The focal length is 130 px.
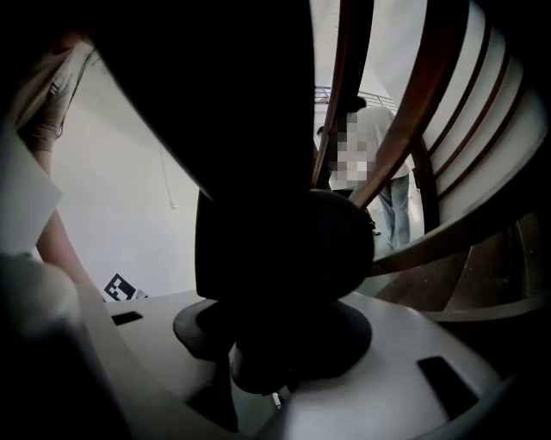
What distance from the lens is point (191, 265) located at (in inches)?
56.72

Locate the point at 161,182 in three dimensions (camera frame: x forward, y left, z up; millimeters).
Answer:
(1320, 1467, 445)

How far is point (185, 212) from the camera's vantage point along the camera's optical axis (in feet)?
5.914

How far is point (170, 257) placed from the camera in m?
1.106

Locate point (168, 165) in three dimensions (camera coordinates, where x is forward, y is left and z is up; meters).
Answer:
(1.578, 1.648, 0.797)

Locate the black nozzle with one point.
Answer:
(276, 257)

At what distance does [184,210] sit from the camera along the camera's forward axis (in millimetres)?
1788

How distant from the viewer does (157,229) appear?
105.4 cm

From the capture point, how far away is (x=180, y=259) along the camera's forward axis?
1.262m

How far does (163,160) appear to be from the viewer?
4.732 ft

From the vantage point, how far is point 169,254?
1098mm
